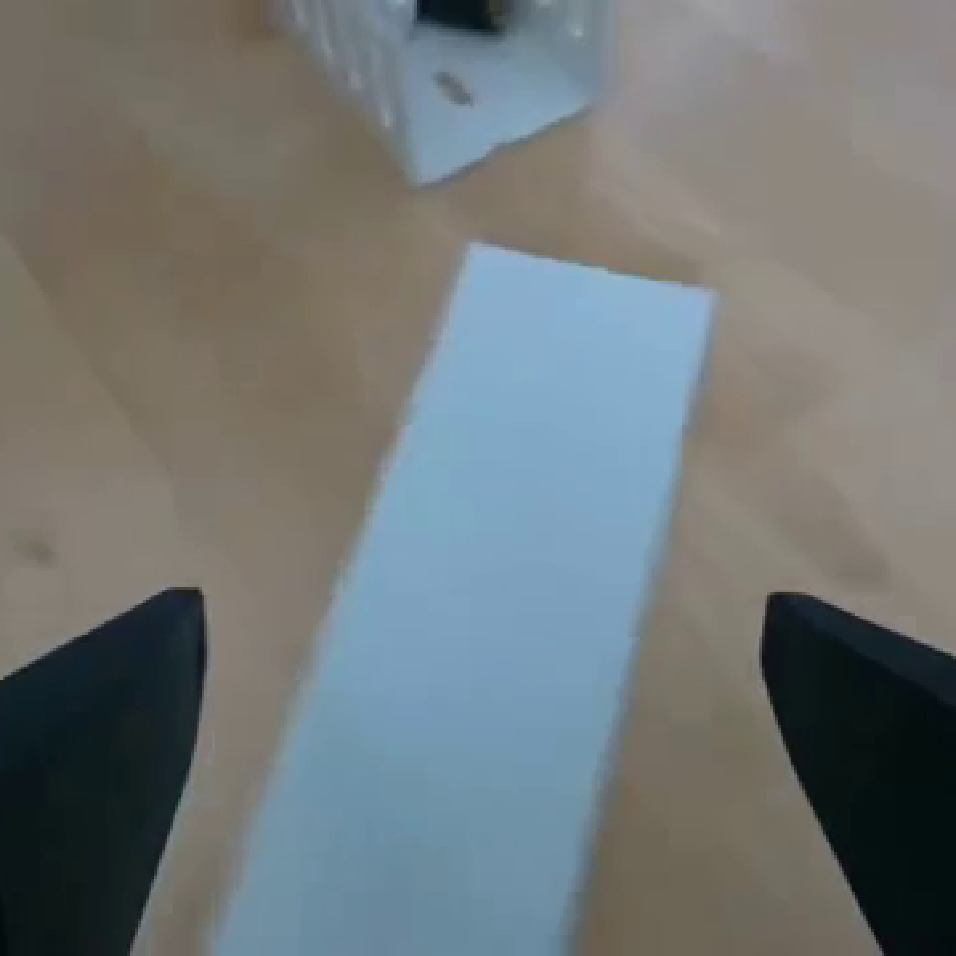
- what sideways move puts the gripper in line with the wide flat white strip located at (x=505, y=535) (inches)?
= right by 0.4
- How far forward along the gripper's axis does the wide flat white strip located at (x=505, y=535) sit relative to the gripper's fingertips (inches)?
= 2.2
